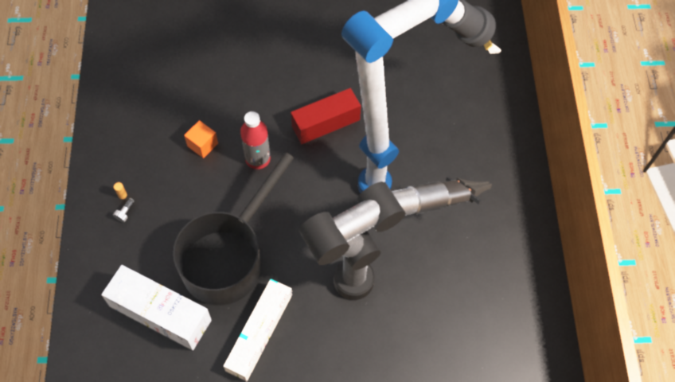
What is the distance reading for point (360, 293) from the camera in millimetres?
1740

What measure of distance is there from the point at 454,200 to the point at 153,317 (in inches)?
24.68

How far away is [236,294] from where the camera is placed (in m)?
1.724

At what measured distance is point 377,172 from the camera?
1777 millimetres

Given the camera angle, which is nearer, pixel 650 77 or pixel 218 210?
pixel 218 210

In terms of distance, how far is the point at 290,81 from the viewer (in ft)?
6.576

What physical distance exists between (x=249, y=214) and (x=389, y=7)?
68.6cm

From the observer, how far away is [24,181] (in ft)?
9.413

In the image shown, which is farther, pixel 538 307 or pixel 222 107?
pixel 222 107

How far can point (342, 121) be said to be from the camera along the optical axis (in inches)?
75.89

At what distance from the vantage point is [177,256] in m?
1.740

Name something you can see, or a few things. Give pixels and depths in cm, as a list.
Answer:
- box (258, 330): 169.7 cm

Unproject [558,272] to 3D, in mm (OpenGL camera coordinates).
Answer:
(464, -171, -1802)

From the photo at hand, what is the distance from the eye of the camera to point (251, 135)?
70.17 inches

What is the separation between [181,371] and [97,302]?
9.12 inches

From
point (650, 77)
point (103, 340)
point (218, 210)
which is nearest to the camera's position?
point (103, 340)

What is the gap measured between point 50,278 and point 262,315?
1.261 m

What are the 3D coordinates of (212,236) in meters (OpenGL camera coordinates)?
(-0.265, -0.097, -1.823)
